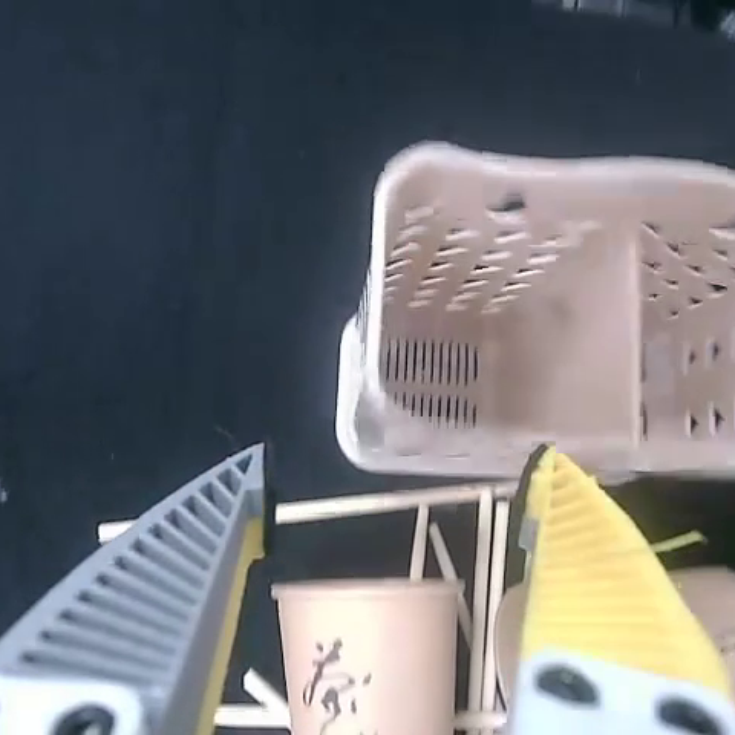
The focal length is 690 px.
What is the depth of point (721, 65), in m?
0.363
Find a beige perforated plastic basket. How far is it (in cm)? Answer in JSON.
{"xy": [521, 337], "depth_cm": 29.6}
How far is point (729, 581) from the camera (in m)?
0.282
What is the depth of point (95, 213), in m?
0.329
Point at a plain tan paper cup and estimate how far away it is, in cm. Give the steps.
Pixel: (368, 643)
Edge pixels: (284, 656), (455, 656)
Apparent span = 455 - 284 = 171 px
Physical span ≈ 6.0 cm
Distance = focal length · physical span / apparent span = 690 · 6.0 / 171 = 24.2 cm
